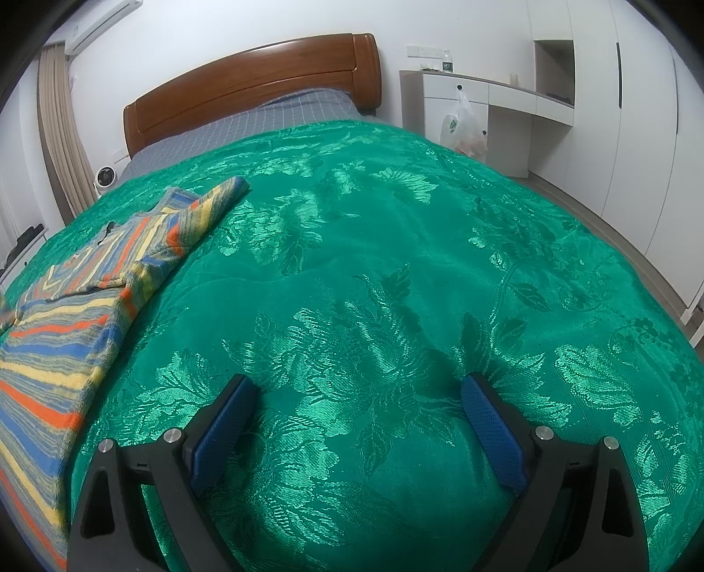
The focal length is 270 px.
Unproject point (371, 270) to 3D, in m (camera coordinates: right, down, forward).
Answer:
(0.008, -0.017, 0.148)

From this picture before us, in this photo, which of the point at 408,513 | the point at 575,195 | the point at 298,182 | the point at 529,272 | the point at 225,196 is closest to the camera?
the point at 408,513

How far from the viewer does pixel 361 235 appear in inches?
6.91

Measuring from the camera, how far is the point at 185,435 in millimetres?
63

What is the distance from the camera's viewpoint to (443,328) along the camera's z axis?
0.12 m

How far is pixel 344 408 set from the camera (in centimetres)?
9.5

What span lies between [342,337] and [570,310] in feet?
0.38

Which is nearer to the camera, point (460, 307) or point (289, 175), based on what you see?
point (460, 307)

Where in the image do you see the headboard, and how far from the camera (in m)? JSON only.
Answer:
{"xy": [251, 94], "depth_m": 1.224}

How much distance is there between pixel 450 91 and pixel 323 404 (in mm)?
1633

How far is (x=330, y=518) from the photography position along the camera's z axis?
0.215ft

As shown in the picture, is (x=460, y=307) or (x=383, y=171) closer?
(x=460, y=307)

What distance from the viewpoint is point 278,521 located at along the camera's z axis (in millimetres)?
65

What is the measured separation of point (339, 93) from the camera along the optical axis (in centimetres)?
123.4

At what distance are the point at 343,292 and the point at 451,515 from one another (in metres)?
0.11

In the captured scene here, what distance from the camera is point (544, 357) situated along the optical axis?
0.09m

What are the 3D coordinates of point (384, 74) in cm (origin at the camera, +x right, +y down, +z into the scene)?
(18.9, -154.3, 134.6)

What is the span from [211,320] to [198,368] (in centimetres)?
3.1
